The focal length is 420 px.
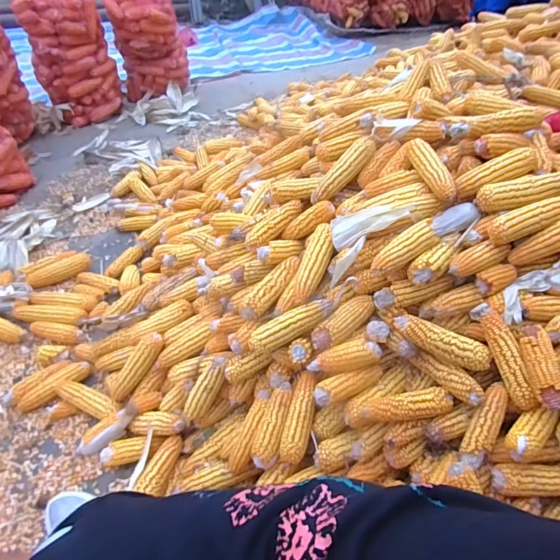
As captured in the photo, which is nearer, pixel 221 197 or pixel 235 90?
pixel 221 197

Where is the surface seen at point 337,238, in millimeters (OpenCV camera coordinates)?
(103, -74, 734)

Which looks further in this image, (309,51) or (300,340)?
(309,51)

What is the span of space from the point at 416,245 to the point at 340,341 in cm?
20.4

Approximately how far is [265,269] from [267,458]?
334 millimetres

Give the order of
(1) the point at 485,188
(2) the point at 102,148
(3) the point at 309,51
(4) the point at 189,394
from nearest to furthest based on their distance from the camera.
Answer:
(1) the point at 485,188 < (4) the point at 189,394 < (2) the point at 102,148 < (3) the point at 309,51

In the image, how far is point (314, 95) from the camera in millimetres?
1430

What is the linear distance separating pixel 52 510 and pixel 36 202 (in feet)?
2.439

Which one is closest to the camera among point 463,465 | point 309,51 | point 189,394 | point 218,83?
point 463,465

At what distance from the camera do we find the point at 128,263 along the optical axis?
107.9 centimetres

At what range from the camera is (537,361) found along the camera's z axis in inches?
22.44

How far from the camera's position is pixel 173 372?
33.27 inches

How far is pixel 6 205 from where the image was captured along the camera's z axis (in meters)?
1.082

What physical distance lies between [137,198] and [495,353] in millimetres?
993

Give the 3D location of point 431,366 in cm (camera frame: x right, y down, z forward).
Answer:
(24.7, 14.1, 66.3)

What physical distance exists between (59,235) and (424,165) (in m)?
0.890

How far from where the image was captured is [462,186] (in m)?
0.683

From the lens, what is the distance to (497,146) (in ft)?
2.215

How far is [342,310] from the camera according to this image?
709 millimetres

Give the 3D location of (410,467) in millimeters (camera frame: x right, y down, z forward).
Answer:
(214, 305, 674)

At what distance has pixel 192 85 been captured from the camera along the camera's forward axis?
155.4 cm

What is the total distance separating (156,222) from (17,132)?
1.490 ft

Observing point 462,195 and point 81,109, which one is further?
point 81,109
